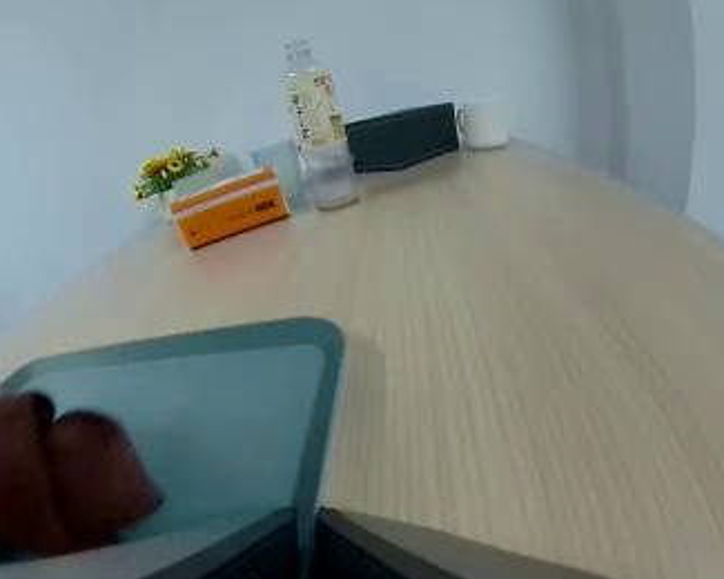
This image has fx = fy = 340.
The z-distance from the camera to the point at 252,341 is 8.0 inches.
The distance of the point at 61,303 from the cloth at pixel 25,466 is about 21.9 inches.
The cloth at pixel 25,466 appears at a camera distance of 2.5 inches.
